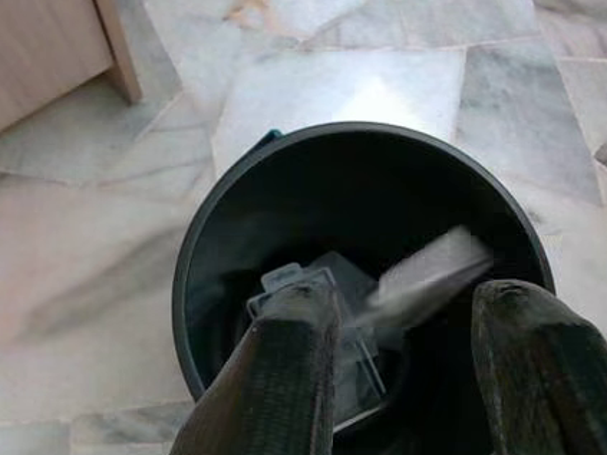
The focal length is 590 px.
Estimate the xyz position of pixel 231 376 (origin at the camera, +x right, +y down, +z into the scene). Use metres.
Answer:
(-0.008, 0.017, 0.068)

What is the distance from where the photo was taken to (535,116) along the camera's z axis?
0.819m

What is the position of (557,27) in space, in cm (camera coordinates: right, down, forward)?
(38.1, -29.9, 86.9)

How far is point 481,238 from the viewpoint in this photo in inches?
19.99

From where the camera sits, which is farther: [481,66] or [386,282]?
[481,66]

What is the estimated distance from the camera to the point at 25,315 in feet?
2.280

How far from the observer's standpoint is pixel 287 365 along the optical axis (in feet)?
0.223

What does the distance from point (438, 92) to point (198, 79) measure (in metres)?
0.321

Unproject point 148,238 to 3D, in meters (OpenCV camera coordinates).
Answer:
(-0.184, 0.015, 0.737)

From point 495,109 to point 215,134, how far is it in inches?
15.11

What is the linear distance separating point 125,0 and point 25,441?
1.778 ft

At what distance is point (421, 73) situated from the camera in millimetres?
819

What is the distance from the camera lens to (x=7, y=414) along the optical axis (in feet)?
2.166

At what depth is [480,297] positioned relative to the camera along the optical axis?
9.0cm

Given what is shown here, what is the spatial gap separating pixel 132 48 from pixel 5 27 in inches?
8.48

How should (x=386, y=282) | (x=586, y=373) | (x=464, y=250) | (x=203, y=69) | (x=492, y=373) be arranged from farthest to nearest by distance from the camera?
(x=203, y=69) → (x=386, y=282) → (x=464, y=250) → (x=492, y=373) → (x=586, y=373)

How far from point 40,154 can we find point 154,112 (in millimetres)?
144

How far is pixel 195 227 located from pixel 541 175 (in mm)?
554

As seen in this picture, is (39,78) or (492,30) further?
(492,30)

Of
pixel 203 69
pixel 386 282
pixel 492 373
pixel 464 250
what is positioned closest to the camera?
pixel 492 373

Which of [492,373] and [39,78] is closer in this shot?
[492,373]

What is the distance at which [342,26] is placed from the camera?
2.719 ft

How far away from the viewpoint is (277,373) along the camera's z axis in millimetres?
67
